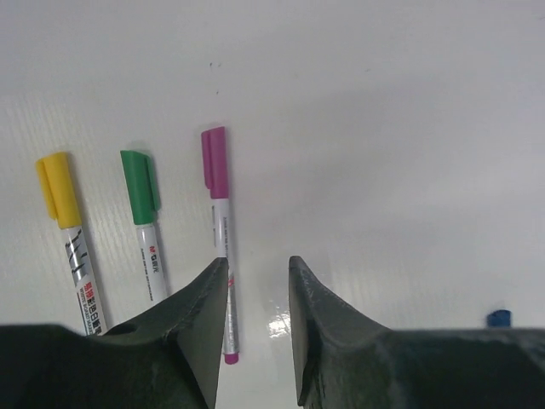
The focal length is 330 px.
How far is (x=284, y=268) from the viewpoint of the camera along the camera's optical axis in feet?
0.685

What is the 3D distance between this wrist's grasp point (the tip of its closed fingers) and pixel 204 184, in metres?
0.071

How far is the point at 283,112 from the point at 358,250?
100mm

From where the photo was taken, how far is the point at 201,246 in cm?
20.0

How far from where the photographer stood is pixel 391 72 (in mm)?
212

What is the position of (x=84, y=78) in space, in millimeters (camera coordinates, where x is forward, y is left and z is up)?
(185, 109, 73)

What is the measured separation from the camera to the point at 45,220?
0.186 metres

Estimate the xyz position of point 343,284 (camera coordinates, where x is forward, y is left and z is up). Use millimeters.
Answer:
(215, -43, -50)

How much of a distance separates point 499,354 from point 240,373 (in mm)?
202

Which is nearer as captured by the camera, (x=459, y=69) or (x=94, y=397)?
(x=94, y=397)

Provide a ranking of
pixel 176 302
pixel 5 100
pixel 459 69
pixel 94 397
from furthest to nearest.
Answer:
pixel 459 69 → pixel 5 100 → pixel 176 302 → pixel 94 397

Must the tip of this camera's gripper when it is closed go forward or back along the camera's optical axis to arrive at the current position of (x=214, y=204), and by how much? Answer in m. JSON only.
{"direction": "forward", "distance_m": 0.048}

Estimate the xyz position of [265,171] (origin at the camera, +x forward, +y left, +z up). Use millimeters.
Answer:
(204, 7, 22)

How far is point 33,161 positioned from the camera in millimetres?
183

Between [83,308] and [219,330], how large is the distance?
104 millimetres

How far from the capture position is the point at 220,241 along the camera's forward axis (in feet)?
0.653

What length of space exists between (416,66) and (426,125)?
0.039 metres

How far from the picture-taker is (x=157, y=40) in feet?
0.623

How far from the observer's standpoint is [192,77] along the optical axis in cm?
19.4

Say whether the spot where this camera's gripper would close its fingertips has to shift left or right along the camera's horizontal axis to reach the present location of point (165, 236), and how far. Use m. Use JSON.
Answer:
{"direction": "left", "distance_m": 0.058}

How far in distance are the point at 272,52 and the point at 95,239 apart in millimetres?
153

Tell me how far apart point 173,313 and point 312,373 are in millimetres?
38

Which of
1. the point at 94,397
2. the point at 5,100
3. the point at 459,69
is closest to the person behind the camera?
the point at 94,397

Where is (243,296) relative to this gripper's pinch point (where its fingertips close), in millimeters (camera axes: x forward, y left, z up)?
(58, 13, -31)

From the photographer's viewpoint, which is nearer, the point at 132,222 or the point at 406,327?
the point at 132,222

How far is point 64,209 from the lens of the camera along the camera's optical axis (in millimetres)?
178

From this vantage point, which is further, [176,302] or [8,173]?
[8,173]
